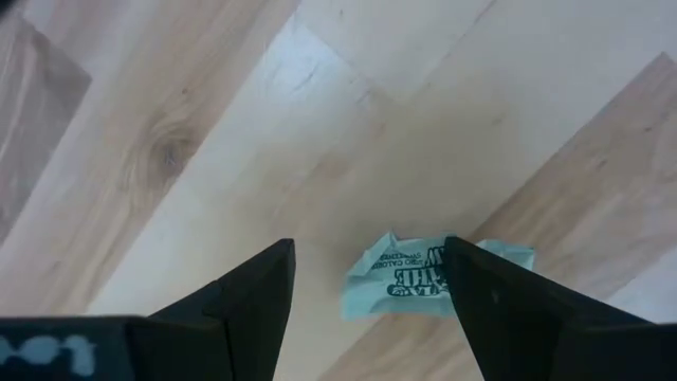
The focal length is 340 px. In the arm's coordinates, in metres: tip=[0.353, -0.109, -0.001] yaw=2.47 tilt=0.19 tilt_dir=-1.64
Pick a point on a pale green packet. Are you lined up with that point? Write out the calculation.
Pale green packet: pixel (396, 282)
Going straight down, the gripper lands at: (373, 244)
Gap right in the image ≈ 0.009 m
Gap up in the image ≈ -0.012 m
Image right, in the arm's axes = (cos(yaw), sin(yaw)) = (cos(2.47), sin(2.47)) = (-0.783, 0.622)
Image up, in the arm's axes = (-sin(yaw), cos(yaw)) = (-0.622, -0.783)
Move = gap right × image right + gap up × image up = 0.009 × (-0.783, 0.622) + (-0.012) × (-0.622, -0.783) = (0.000, 0.015) m
Goal = tip + move = (0.353, -0.109) + (0.000, 0.015) = (0.353, -0.094) m
Length of the move = √(0.000² + 0.015²) = 0.015 m
Lined up (within 0.02 m)? 0.015 < 0.02, so yes
